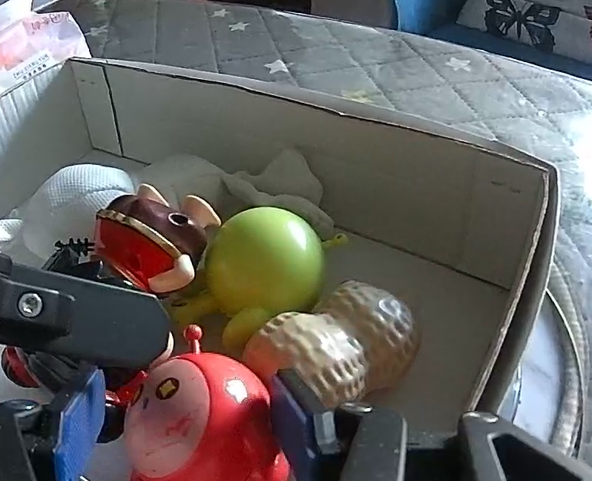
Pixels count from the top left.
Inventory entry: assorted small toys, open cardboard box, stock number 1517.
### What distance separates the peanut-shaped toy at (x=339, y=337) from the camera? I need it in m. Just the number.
0.193

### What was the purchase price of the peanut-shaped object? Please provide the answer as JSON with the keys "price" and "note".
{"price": null, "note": "The purchase price cannot be determined from the photo."}

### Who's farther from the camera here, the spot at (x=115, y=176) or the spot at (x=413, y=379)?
spot at (x=115, y=176)

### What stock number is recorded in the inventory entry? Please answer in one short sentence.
The recorded stock number is 1517.

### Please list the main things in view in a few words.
Cardboard box, assorted toys, peanut-shaped object, gripper, quilted fabric with stars.

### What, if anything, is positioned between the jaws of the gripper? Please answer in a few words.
A red round toy with a face.

